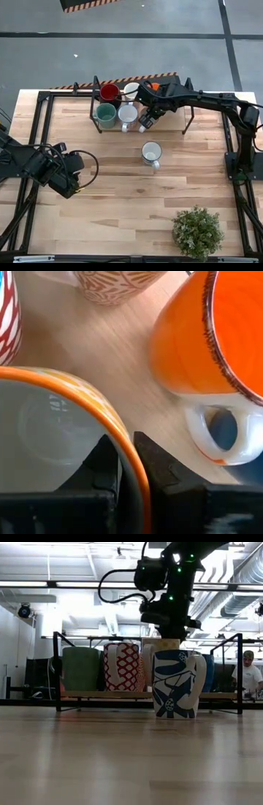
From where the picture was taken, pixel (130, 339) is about 19.5 centimeters away.
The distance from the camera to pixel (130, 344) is 19.5 centimeters.
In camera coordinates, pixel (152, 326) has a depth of 20.1 centimeters.
